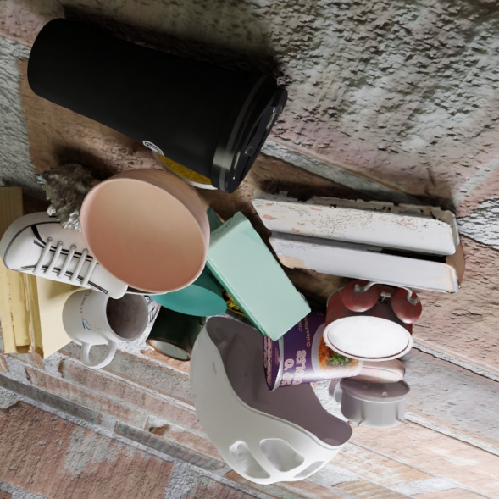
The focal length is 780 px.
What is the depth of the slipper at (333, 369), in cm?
118.3
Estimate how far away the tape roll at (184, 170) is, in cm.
83.5
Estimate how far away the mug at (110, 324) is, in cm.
111.6
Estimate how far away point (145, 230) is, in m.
0.846
